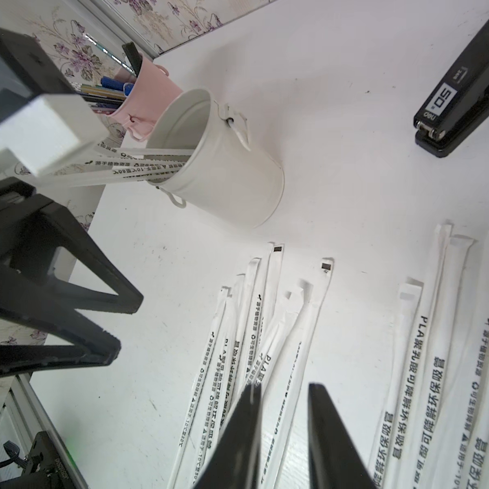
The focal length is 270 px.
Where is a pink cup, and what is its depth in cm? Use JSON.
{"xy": [155, 90], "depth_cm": 36.2}
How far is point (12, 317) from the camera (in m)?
0.121
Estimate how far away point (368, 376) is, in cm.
21.4
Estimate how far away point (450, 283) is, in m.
0.198
